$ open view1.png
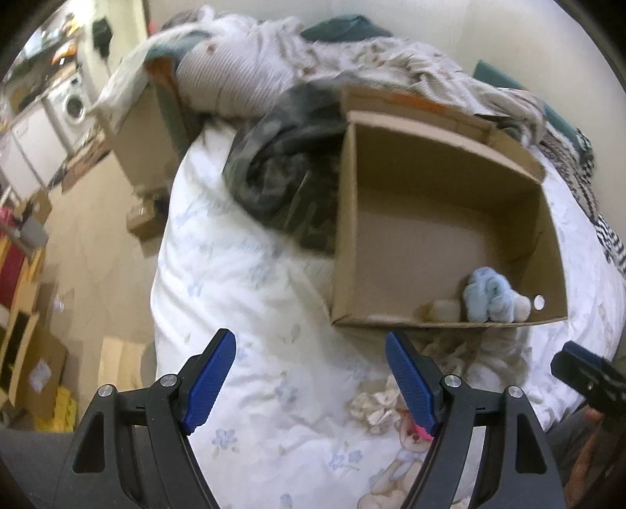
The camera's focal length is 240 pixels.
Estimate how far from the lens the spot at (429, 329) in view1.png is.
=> 22.5 centimeters
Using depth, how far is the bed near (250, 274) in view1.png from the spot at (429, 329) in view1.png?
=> 20.1 centimeters
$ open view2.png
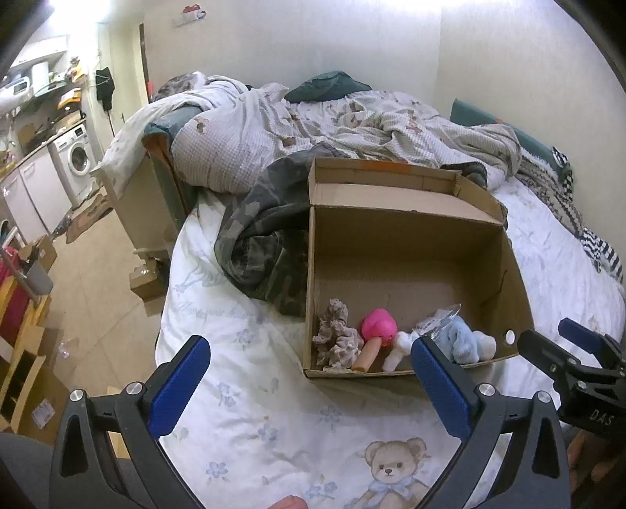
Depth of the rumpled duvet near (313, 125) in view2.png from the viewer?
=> 79.2 centimeters
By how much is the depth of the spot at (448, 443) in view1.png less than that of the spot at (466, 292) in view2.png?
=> 28.1 centimeters
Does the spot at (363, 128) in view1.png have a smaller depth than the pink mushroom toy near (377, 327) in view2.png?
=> yes
